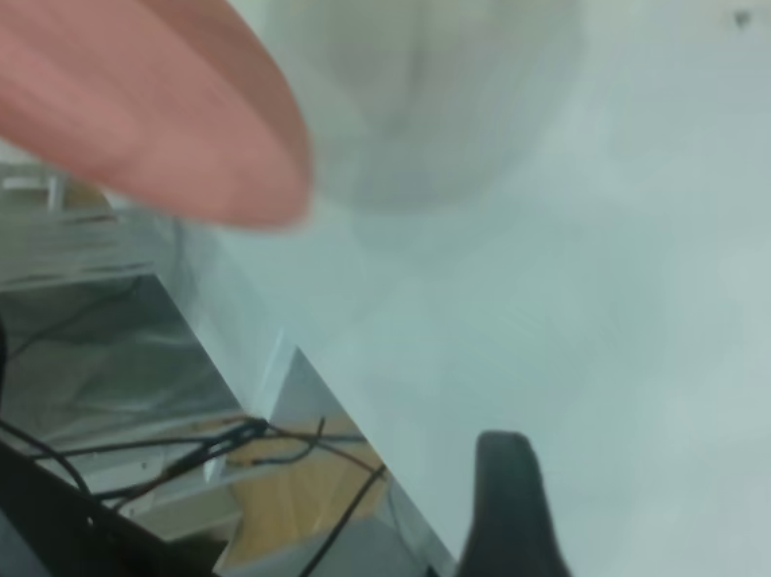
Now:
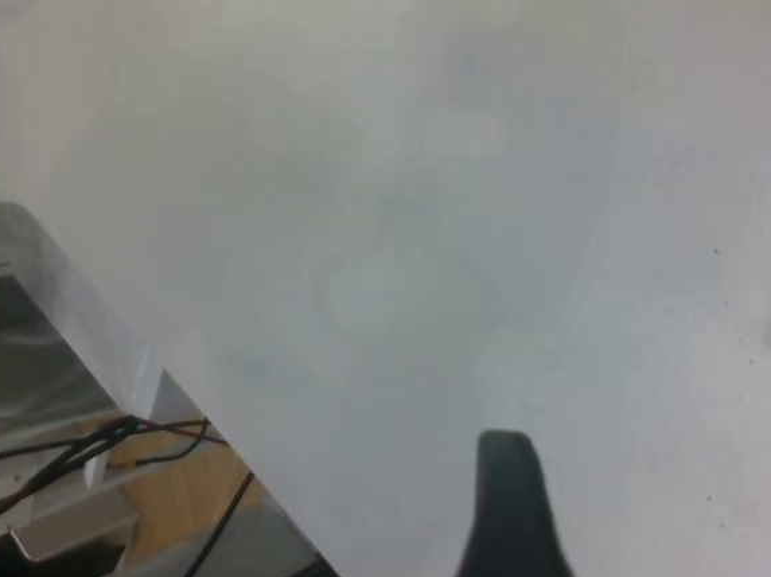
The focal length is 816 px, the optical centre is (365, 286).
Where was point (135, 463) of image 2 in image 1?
[251, 462]
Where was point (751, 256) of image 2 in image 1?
out of view
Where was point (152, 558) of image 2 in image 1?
[268, 556]
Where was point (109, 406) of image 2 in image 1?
[234, 407]
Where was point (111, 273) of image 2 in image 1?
[271, 283]
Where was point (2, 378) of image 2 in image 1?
[138, 370]
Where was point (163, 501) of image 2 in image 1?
[269, 503]
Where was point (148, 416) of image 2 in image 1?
[268, 418]
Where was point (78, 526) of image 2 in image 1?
[188, 518]
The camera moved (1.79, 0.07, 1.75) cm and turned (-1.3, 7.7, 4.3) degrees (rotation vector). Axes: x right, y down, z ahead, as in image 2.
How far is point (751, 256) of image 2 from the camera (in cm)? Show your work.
In image 1: out of view, so can't triangulate
Estimated depth ≈ 20.0 cm
